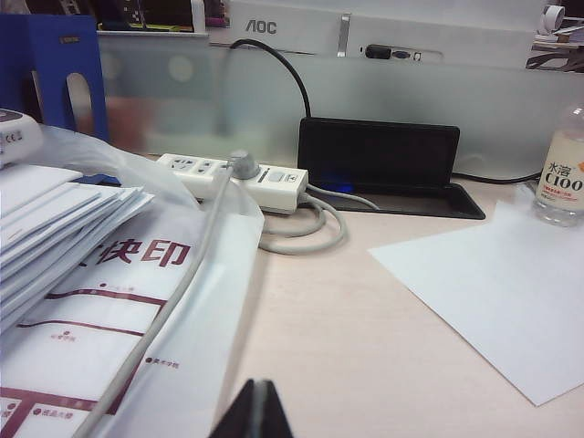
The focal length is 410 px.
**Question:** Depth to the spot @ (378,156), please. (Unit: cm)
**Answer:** 59.1 centimeters

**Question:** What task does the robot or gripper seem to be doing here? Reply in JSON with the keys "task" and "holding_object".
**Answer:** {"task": "unclear; it seems to be just viewing a desk, with no object being handled", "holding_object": false}

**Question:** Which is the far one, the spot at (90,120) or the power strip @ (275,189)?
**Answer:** the spot at (90,120)

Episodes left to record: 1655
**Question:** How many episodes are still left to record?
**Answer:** 1655 episodes

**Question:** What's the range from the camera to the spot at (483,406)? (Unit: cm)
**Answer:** 27.9 centimeters

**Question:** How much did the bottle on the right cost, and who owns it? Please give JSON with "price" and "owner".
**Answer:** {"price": "can't tell from the photo", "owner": "can't tell from the photo"}

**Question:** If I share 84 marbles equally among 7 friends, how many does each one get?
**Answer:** Each friend gets 12 marbles.

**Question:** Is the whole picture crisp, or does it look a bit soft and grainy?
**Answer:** It looks a bit soft and grainy, though the main things on the desk are still easy to make out.

